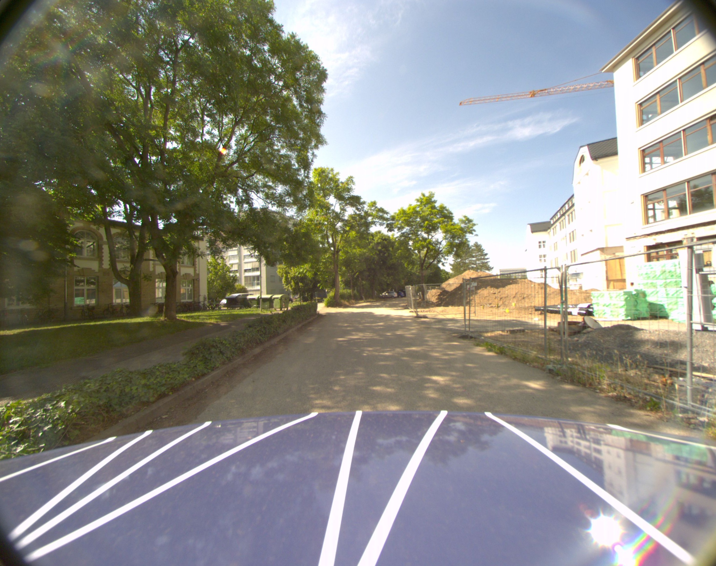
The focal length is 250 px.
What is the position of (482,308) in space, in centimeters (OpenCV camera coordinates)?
(982, 178, 2011)

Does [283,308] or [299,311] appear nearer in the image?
[299,311]

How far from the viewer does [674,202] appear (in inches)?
864

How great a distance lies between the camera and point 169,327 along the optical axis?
11172 millimetres

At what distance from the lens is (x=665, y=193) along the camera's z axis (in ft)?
63.6

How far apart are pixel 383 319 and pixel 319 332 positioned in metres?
5.58

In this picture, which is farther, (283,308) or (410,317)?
(283,308)

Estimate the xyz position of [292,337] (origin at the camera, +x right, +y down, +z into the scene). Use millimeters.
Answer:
(-2544, 1949, 9554)

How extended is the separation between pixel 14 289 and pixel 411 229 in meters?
25.8

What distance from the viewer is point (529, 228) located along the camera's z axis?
75.4 m

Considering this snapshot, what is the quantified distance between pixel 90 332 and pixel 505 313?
21.1 metres

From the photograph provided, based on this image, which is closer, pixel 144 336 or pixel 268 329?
pixel 268 329

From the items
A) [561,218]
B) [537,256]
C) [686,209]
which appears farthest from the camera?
[537,256]

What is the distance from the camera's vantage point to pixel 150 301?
2225cm

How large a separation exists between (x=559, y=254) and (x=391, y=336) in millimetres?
70283

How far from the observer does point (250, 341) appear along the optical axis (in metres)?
6.47

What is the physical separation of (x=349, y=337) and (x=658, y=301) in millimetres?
14415

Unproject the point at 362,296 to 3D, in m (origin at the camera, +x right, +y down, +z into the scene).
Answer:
(0.42, 1.57, 36.45)

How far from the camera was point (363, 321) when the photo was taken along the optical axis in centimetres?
1467

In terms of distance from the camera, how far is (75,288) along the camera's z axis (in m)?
18.3

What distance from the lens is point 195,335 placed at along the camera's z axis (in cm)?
971

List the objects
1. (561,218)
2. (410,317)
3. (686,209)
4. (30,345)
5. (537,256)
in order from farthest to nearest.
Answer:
1. (537,256)
2. (561,218)
3. (686,209)
4. (410,317)
5. (30,345)

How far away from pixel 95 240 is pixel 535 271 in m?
87.1
